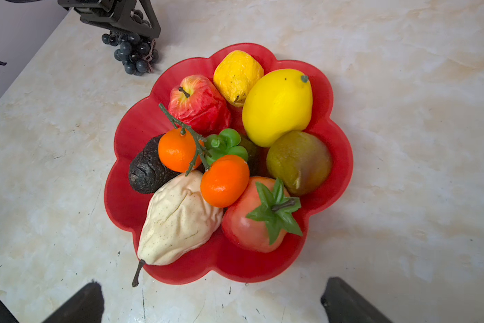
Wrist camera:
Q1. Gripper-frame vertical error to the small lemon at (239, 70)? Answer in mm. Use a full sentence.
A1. In the end effector's frame, the vertical correction needed to align with the small lemon at (239, 70) is 59 mm up.

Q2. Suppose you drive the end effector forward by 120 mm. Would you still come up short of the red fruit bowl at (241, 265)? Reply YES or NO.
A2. NO

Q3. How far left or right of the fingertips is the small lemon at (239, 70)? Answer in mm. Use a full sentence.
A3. The left-right offset of the small lemon at (239, 70) with respect to the end effector is 25 mm right.

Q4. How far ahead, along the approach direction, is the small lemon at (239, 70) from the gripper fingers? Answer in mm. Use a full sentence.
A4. Depth-wise, along the approach, the small lemon at (239, 70) lies in front of the fingers by 201 mm.

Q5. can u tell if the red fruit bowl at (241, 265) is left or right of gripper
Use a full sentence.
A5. The red fruit bowl at (241, 265) lies to the gripper's right.

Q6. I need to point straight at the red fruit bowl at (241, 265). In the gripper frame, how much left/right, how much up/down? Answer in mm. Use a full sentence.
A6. In the gripper's own frame, pointing the fingers straight at the red fruit bowl at (241, 265) calls for a shift of 22 mm right and 67 mm down.

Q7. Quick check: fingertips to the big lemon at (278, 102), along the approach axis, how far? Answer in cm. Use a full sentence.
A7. The forward offset of the big lemon at (278, 102) from the gripper's fingertips along the gripper's pointing direction is 14.1 cm.

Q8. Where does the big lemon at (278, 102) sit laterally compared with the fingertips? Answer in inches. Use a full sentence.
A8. I need to move sideways to line up with the big lemon at (278, 102), and the move is 2.2 in right.

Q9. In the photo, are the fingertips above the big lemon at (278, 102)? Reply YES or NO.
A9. NO.

